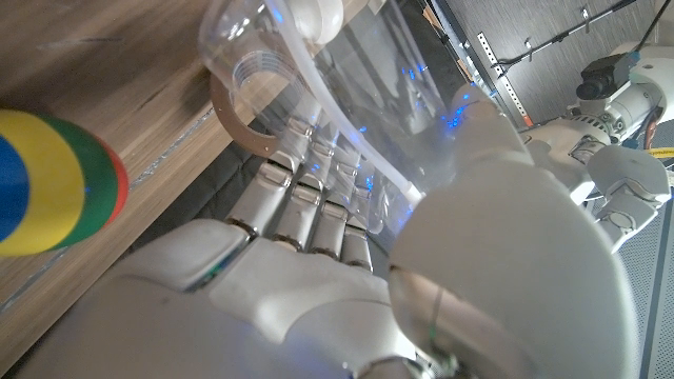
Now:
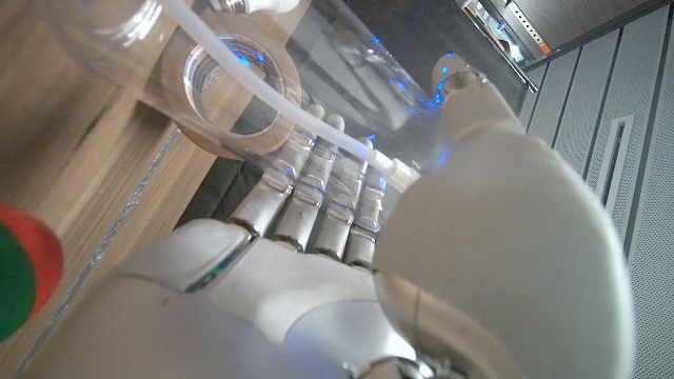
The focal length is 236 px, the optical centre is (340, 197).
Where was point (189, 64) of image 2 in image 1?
[237, 66]
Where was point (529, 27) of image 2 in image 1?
[516, 100]
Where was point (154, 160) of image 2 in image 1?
[178, 139]
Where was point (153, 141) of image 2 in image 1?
[183, 122]
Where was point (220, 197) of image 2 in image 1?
[216, 189]
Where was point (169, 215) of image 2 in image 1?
[167, 194]
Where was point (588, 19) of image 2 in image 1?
[565, 105]
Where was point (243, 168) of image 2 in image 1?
[244, 167]
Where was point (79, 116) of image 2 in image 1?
[148, 87]
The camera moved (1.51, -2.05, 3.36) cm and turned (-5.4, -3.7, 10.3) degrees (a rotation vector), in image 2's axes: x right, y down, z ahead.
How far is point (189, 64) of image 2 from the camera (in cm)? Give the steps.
Match in image 1: (237, 66)
Lens distortion: small, but non-square pixels can throw off triangulation
Estimated depth: about 19.1 cm
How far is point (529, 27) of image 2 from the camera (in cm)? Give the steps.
Match in image 1: (516, 100)
Lens distortion: small, but non-square pixels can throw off triangulation
Estimated depth: about 178.8 cm
